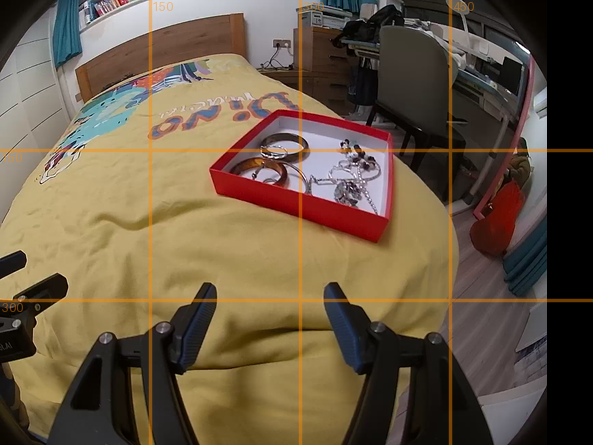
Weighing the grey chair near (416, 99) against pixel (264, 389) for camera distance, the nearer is pixel (264, 389).
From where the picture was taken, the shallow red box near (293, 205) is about 0.208 m away.
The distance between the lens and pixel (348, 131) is 0.306 m.
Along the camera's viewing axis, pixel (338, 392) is 0.109 m out.
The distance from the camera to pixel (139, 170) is 0.296 m.
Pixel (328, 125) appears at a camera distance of 0.317 m.
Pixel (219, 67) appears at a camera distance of 1.011 m.
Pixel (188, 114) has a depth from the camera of 0.443 m.
